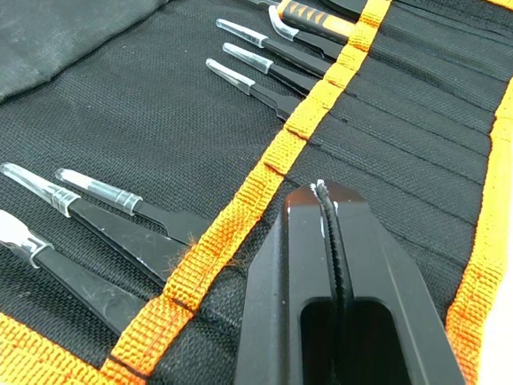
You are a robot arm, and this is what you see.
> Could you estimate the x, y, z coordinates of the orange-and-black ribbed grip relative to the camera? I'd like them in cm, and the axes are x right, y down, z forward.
[1.3, -6.8, 15.9]
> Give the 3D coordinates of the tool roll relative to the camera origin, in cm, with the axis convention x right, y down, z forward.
[-6.5, -2.7, 13.1]
